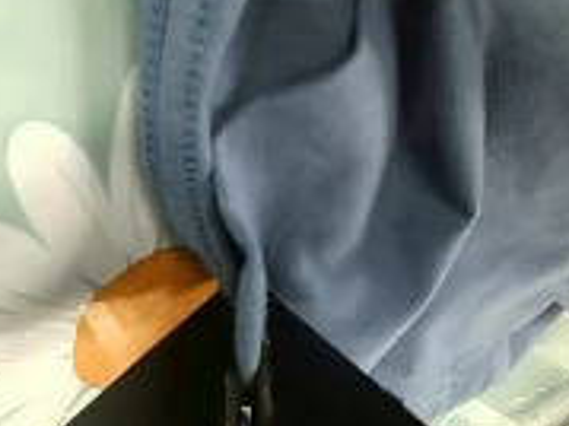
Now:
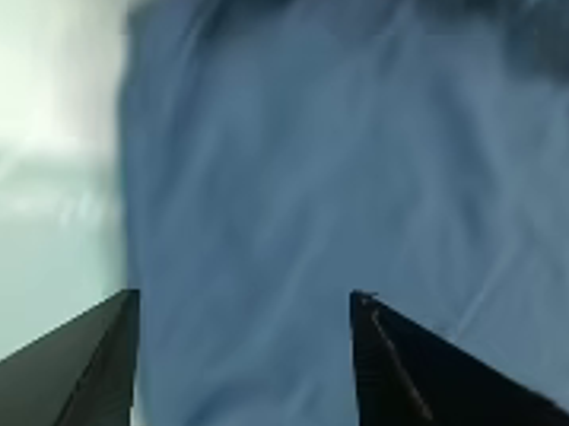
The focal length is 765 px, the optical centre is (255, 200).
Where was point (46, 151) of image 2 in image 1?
out of view
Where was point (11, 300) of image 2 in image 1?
out of view
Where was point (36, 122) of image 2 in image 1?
out of view
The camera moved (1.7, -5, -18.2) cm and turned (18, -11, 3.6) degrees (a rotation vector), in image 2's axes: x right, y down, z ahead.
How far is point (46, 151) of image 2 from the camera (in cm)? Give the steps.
Match in image 1: out of view, so can't triangulate
Depth ≈ 24.8 cm
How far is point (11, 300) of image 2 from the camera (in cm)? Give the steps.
Match in image 1: out of view, so can't triangulate
Depth ≈ 25.6 cm
